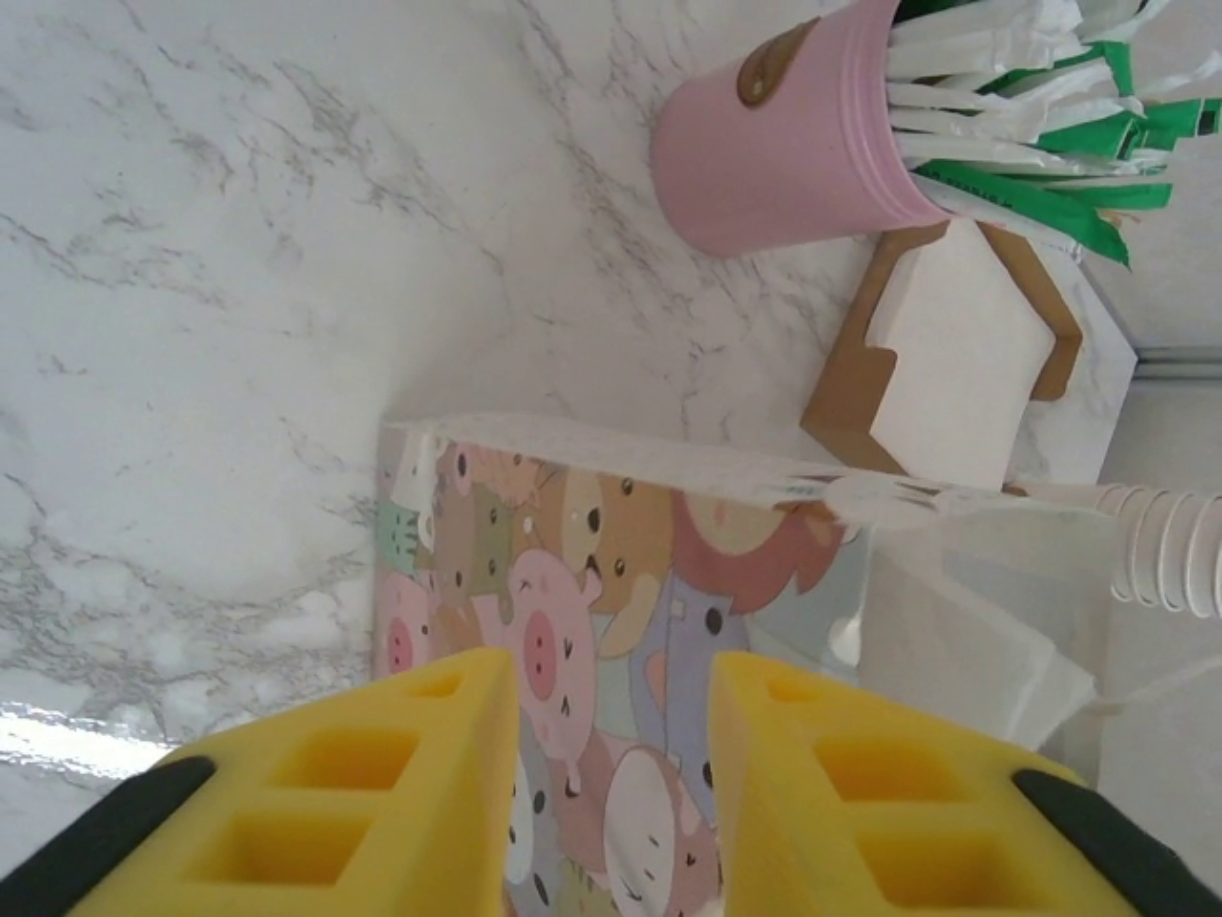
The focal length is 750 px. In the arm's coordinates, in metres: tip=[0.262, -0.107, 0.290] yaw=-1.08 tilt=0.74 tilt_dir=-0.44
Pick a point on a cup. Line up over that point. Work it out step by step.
Cup: pixel (774, 151)
Where the gripper would land: (238, 471)
Offset right in the picture ~ 0.223 m
Offset up in the picture ~ 0.151 m
Picture right, in the arm's axes = (cos(yaw), sin(yaw)) = (cos(-1.08), sin(-1.08)) = (0.471, -0.882)
Picture up, in the arm's axes = (-sin(yaw), cos(yaw)) = (0.882, 0.471)
Move = offset right * picture right + offset up * picture up = 0.223 * (0.471, -0.882) + 0.151 * (0.882, 0.471) = (0.238, -0.126) m
Target = tip + move = (0.262, -0.107) + (0.238, -0.126) = (0.500, -0.233) m
Length of the move = sqrt(0.238**2 + (-0.126)**2) = 0.269 m
Already lined up (within 0.02 m)? 0.269 >= 0.02, so no
